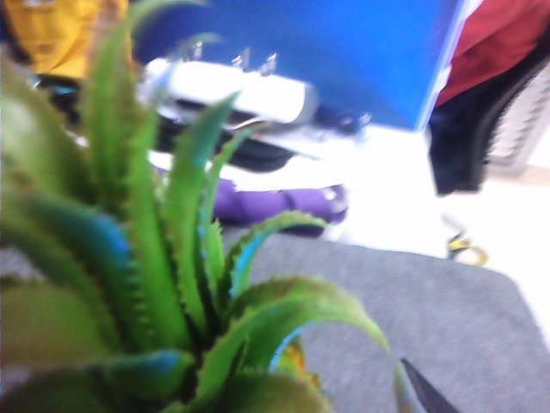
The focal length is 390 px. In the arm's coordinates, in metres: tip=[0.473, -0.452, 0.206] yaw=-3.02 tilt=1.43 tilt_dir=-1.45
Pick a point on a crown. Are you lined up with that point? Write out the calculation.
Crown: pixel (173, 285)
Going straight down, the gripper lands at: (244, 364)
Gap right in the picture ~ -0.015 m
Gap up in the picture ~ 0.002 m
Picture right, in the arm's axes = (cos(yaw), sin(yaw)) = (cos(-3.02), sin(-3.02)) = (-0.993, -0.121)
Picture up, in the arm's axes = (-sin(yaw), cos(yaw)) = (0.121, -0.993)
Move = gap right * picture right + gap up * picture up = -0.015 * (-0.993, -0.121) + 0.002 * (0.121, -0.993) = (0.015, 0.000) m
New position = tip + move = (0.473, -0.452) + (0.015, 0.000) = (0.488, -0.452) m
Length of the move = sqrt(0.015**2 + 0.000**2) = 0.015 m
Lined up (within 0.02 m)? 0.015 < 0.02, so yes
